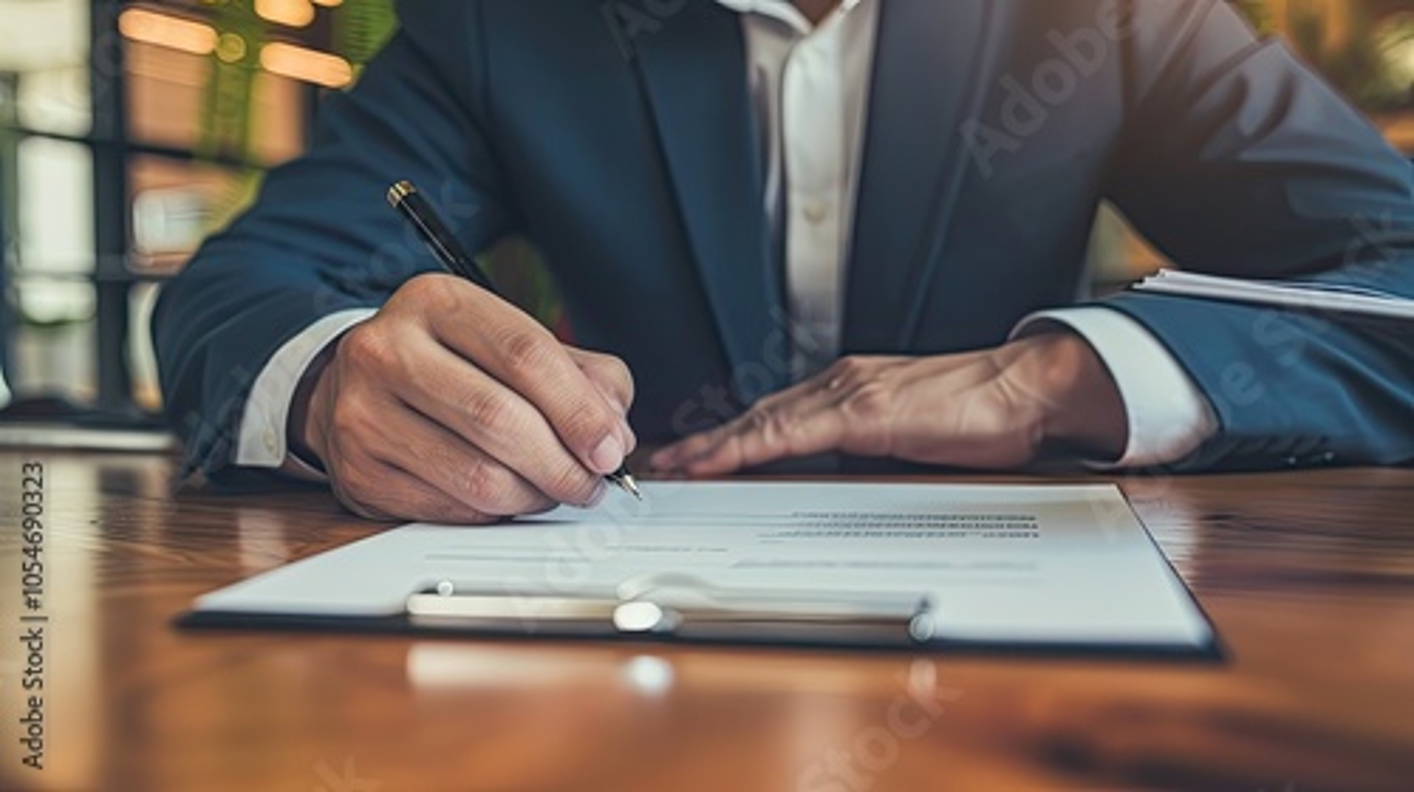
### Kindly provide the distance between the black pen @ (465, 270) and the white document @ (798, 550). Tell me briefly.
Estimated: 159mm.

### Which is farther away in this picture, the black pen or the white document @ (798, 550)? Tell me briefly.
The black pen is the more distant one.

